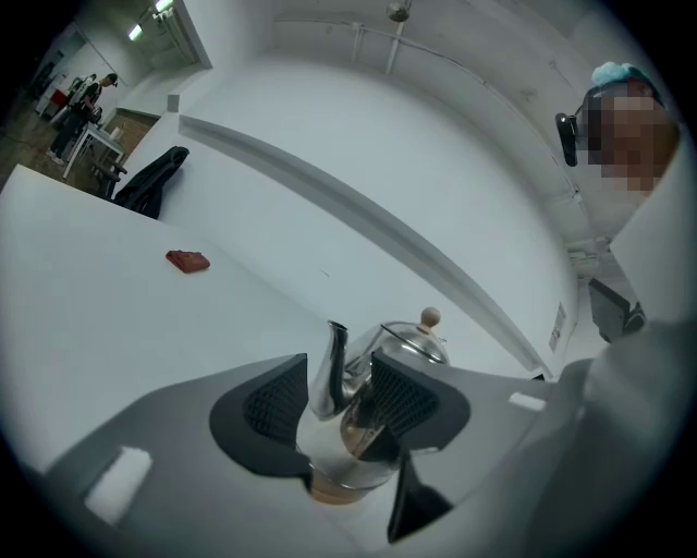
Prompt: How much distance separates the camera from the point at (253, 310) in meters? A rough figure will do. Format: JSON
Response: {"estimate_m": 0.46}

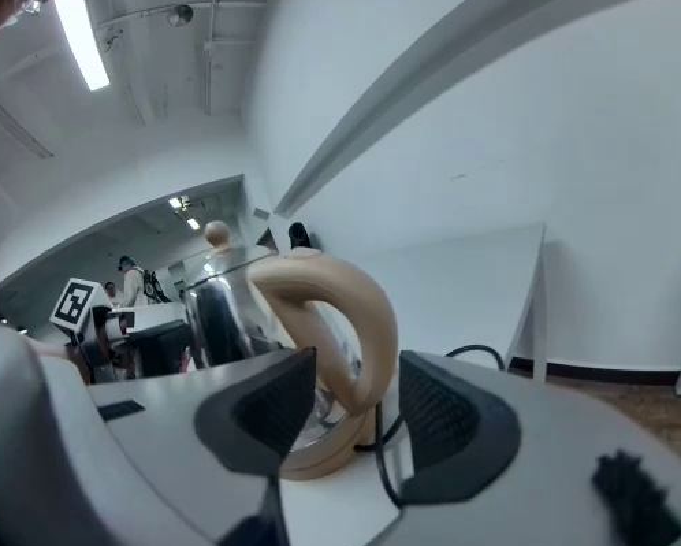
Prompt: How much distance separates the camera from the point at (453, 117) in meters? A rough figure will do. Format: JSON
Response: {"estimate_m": 0.58}

